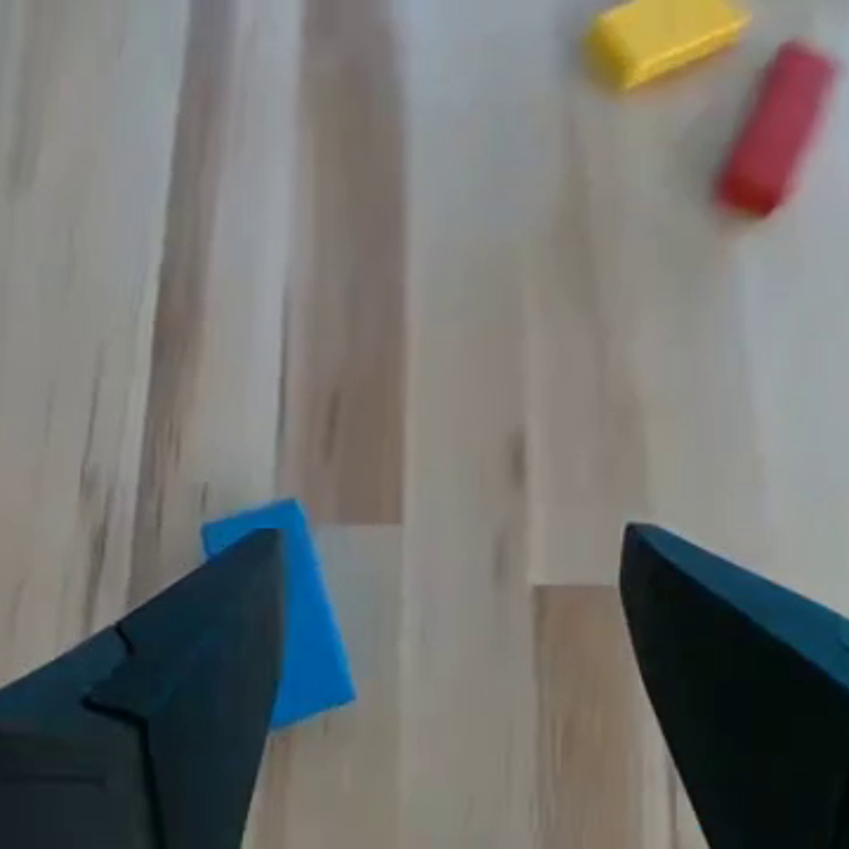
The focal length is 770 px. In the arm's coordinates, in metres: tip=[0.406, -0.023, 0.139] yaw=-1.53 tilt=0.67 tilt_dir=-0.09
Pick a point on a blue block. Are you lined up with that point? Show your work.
Blue block: at (314, 692)
Where the gripper would land if lowered straight down: (373, 618)
Gap right in the image ≈ -0.019 m
Gap up in the image ≈ -0.022 m
Image right, in the arm's axes = (cos(yaw), sin(yaw)) = (cos(-1.53), sin(-1.53)) = (0.041, -0.999)
Image up, in the arm's axes = (-sin(yaw), cos(yaw)) = (0.999, 0.041)
Move = gap right × image right + gap up × image up = -0.019 × (0.041, -0.999) + (-0.022) × (0.999, 0.041) = (-0.023, 0.018) m
New position = tip + move = (0.406, -0.023) + (-0.023, 0.018) = (0.383, -0.005) m
Distance to move = √((-0.023)² + 0.018²) = 0.029 m
Lined up (within 0.02 m)? 0.029 ≥ 0.02, so no
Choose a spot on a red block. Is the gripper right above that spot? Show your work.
Red block: at (781, 126)
Where the gripper would land if lowered straight down: (373, 618)
Gap right in the image ≈ 0.160 m
Gap up in the image ≈ 0.192 m
Image right, in the arm's axes = (cos(yaw), sin(yaw)) = (cos(-1.53), sin(-1.53)) = (0.041, -0.999)
Image up, in the arm's axes = (-sin(yaw), cos(yaw)) = (0.999, 0.041)
Move = gap right × image right + gap up × image up = 0.160 × (0.041, -0.999) + 0.192 × (0.999, 0.041) = (0.198, -0.152) m
New position = tip + move = (0.406, -0.023) + (0.198, -0.152) = (0.604, -0.175) m
Distance to move = √(0.198² + (-0.152)²) = 0.250 m
Lined up (within 0.02 m)? 0.250 ≥ 0.02, so no
